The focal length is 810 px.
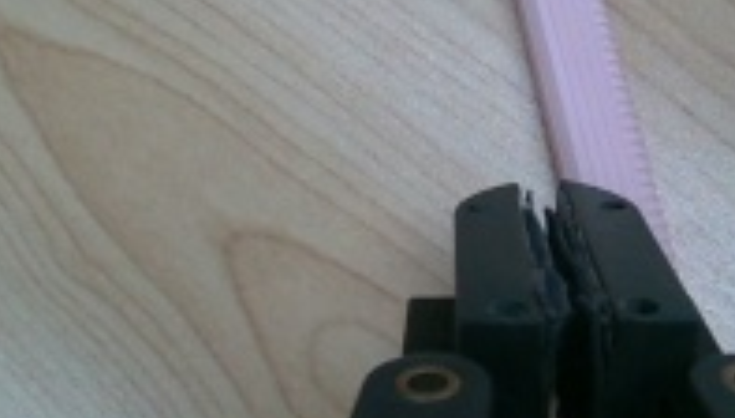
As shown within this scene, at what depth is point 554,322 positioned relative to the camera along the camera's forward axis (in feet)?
0.261

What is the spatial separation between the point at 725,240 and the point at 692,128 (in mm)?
18

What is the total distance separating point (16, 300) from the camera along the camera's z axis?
0.429 ft

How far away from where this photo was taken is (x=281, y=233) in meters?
0.125

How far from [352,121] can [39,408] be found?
0.062 m

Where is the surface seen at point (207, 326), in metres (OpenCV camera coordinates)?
(-0.023, 0.017, 0.123)

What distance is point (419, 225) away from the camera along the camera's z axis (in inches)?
4.75

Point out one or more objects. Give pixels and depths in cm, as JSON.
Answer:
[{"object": "tabletop", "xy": [57, 132], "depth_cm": 13.8}, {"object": "pink toothbrush", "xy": [565, 39], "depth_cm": 12.1}]

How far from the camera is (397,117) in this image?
12.6 centimetres

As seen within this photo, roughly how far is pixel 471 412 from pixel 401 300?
0.052 metres

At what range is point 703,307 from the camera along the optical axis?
0.109 metres

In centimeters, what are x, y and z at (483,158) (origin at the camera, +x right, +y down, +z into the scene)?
(1.8, -0.8, 12.1)

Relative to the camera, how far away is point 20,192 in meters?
0.136

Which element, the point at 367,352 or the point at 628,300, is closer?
the point at 628,300

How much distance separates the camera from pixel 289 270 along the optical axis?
12.3cm

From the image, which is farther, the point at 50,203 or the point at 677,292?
the point at 50,203

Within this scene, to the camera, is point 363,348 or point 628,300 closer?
point 628,300

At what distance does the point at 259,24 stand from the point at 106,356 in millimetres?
57
